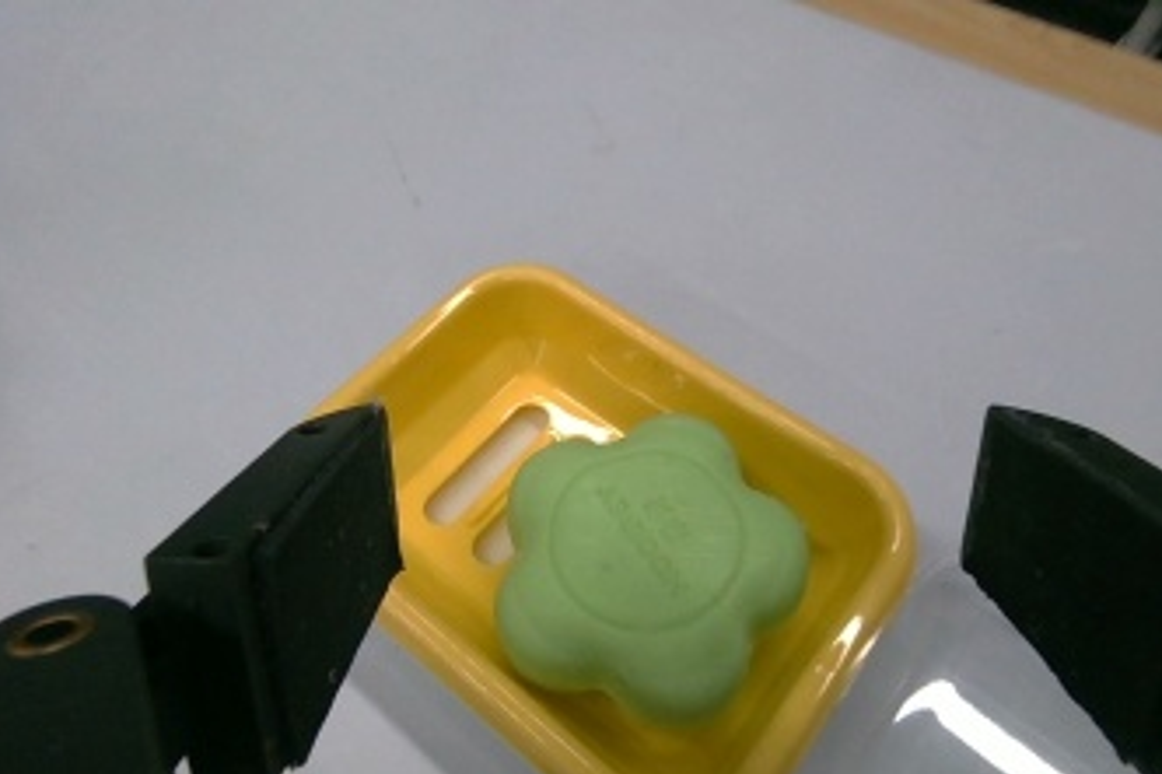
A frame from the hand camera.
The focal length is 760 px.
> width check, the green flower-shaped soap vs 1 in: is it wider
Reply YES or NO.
YES
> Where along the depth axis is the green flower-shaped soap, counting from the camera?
It's about 5.8 in away.
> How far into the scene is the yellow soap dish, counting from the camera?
Roughly 6.7 in.
